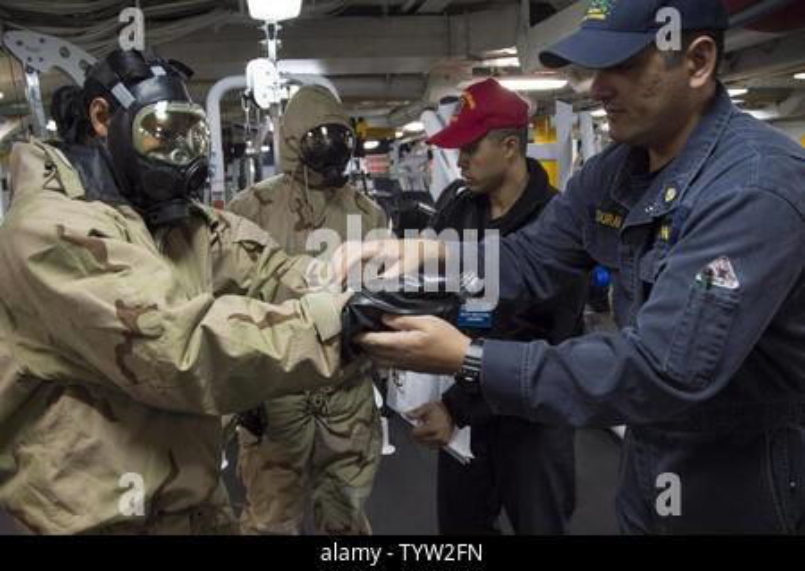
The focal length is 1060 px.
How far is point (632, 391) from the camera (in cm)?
178.9
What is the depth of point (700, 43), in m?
1.85
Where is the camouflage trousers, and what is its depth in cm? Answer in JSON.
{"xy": [312, 462], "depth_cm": 292.9}
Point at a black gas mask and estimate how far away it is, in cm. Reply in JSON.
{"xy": [156, 140], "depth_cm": 204.2}
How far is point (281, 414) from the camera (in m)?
2.85
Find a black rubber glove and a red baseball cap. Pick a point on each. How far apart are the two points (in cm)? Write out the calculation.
Black rubber glove: at (398, 305), depth ≈ 194.5 cm
Red baseball cap: at (482, 115), depth ≈ 266.2 cm
Difference in the image plane ≈ 50.5 cm
Depth difference = 266.2 - 194.5 = 71.7 cm
Straight-line distance = √(difference in the image plane² + depth difference²) = √(50.5² + 71.7²) = 87.7 cm
